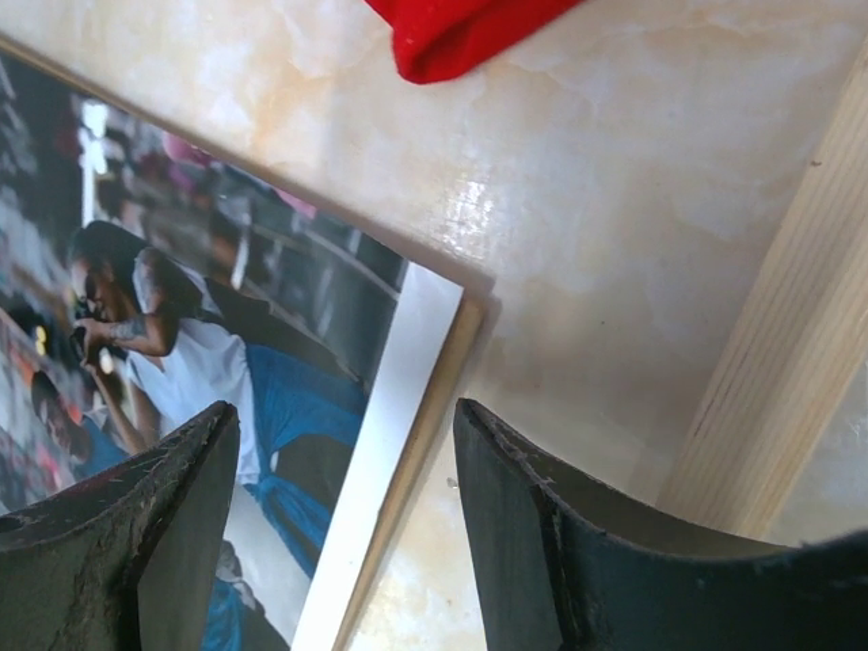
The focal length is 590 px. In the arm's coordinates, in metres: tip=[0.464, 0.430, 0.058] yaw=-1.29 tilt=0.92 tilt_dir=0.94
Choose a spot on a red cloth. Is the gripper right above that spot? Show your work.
Red cloth: pixel (450, 33)
Where the gripper would land: (400, 389)
Offset right in the image ≈ 0.018 m
Offset up in the image ≈ 0.090 m
Image right, in the arm's axes = (cos(yaw), sin(yaw)) = (cos(-1.29), sin(-1.29)) = (0.277, -0.961)
Image up, in the arm's axes = (-sin(yaw), cos(yaw)) = (0.961, 0.277)
Move = offset right * image right + offset up * image up = 0.018 * (0.277, -0.961) + 0.090 * (0.961, 0.277) = (0.091, 0.008) m
Goal = tip + move = (0.464, 0.430) + (0.091, 0.008) = (0.555, 0.438) m
Length of the move = sqrt(0.091^2 + 0.008^2) = 0.091 m
Lined up (within 0.02 m)? 0.091 >= 0.02, so no
